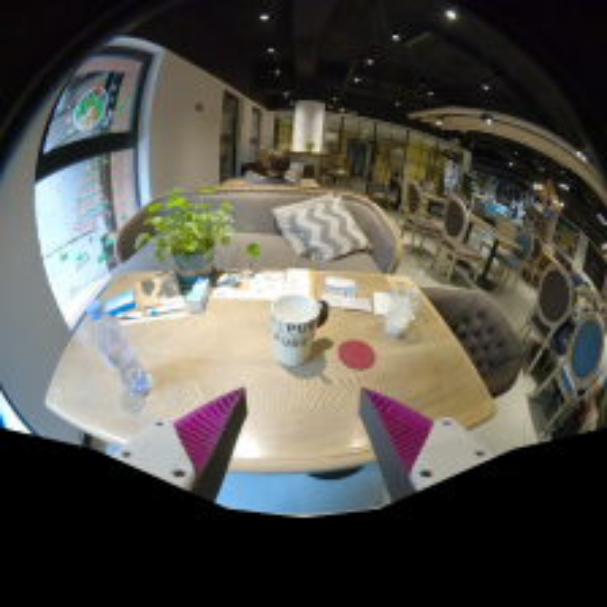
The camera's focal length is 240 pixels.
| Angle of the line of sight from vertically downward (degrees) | 52 deg |
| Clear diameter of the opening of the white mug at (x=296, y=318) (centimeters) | 8 centimetres |
